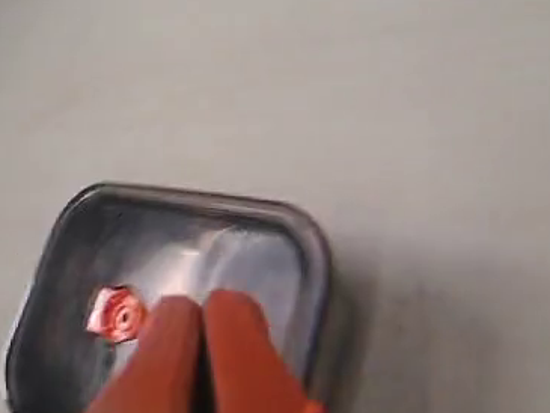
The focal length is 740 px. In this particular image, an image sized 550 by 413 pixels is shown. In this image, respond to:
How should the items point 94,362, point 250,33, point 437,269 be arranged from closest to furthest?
point 437,269, point 94,362, point 250,33

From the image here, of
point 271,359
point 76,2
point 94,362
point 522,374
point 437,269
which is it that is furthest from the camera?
point 76,2

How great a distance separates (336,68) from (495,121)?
12.0 centimetres

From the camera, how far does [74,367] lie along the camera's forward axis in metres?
0.498

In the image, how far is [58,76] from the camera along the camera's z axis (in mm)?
704

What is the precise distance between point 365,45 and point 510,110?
11.4cm

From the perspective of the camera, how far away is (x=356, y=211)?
440 millimetres

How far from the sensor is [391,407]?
385 mm

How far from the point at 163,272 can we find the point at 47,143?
25.6cm

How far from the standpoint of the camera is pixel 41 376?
0.482 meters

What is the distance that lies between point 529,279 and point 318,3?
25.4 centimetres

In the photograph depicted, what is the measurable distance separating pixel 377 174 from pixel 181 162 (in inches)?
6.58

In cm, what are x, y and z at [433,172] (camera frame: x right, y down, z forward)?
(8.7, -1.9, 42.0)

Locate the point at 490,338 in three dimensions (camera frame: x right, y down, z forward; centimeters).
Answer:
(10.1, 6.2, 36.9)

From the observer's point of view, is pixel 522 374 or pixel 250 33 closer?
pixel 522 374

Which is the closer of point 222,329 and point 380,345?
point 222,329

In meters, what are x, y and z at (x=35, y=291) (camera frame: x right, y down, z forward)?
(-0.159, 0.057, 0.487)

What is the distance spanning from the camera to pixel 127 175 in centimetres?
58.1

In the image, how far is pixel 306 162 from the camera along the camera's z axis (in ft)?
1.564

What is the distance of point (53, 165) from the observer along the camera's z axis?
65.0 cm

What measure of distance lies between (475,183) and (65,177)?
0.366m

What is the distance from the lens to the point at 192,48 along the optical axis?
59.2cm

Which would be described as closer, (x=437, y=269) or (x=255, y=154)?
(x=437, y=269)
